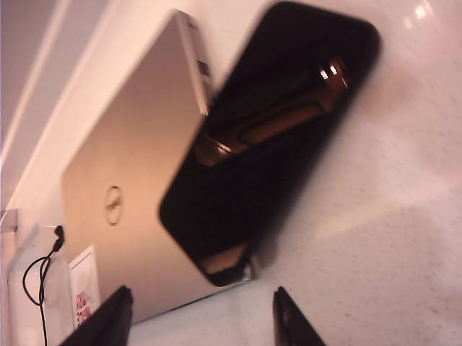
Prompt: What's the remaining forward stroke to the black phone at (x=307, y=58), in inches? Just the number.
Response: 5.0

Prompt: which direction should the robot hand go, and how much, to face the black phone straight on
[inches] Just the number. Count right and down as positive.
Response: [+1.8, -1.6]

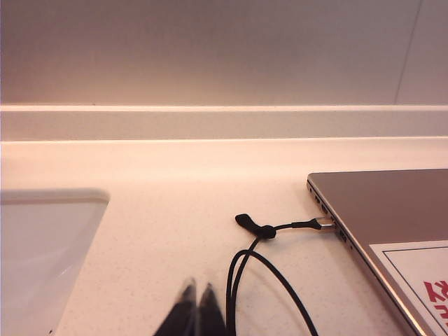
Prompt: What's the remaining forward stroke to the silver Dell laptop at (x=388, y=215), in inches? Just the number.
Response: 7.1

